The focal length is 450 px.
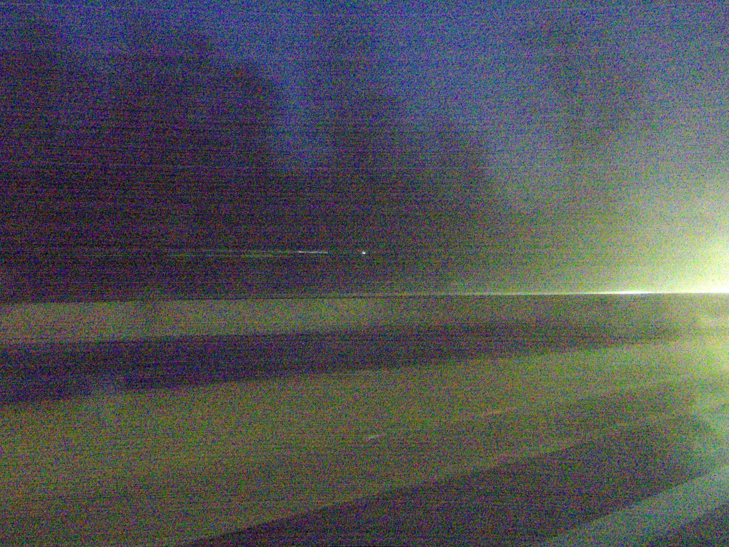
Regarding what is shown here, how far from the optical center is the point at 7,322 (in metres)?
3.69

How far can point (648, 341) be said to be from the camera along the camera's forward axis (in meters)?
5.22

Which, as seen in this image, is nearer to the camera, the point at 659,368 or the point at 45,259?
the point at 659,368

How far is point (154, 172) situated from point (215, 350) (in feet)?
94.6

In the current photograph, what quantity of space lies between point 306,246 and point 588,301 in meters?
32.3

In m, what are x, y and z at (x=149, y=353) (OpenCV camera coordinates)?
(-2.01, 0.72, 4.18)

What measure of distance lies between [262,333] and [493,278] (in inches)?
1459

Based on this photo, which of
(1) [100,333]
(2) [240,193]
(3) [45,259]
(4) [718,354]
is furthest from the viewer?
(2) [240,193]

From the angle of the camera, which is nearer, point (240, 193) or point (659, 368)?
point (659, 368)

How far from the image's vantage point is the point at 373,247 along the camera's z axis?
1665 inches

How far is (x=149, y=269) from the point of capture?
3016 cm

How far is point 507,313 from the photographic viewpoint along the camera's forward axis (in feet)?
21.2

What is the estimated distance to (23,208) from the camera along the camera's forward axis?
2434 centimetres

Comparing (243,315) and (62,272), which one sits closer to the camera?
(243,315)

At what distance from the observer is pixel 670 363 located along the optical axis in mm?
5441

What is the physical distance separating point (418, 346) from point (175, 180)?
29168mm

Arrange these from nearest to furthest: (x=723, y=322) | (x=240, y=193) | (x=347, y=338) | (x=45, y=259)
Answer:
(x=347, y=338) < (x=723, y=322) < (x=45, y=259) < (x=240, y=193)

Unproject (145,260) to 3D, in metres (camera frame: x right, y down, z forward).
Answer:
(-14.35, -0.80, 29.36)

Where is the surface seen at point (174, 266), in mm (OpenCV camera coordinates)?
(-13306, -449, 31410)

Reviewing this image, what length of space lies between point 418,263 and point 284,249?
12783 mm

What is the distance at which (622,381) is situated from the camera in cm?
489

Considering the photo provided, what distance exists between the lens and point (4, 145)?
2547 cm

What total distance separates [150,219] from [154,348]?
27.9 meters
